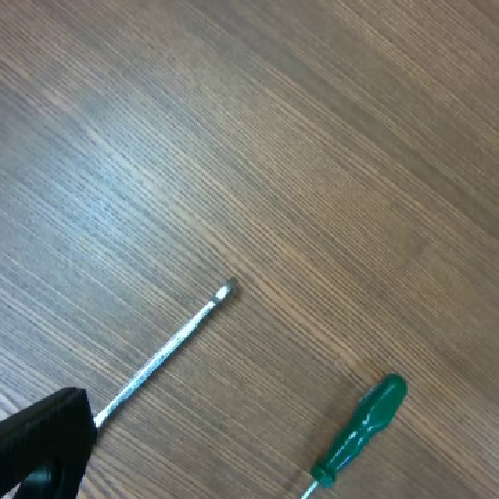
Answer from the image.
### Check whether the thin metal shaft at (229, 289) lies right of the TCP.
No

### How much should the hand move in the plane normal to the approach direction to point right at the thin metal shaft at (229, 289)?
Left: 45 millimetres / down: 62 millimetres

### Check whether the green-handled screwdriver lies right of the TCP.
Yes

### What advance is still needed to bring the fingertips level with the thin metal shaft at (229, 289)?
About 153 millimetres

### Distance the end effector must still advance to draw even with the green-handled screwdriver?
About 120 millimetres

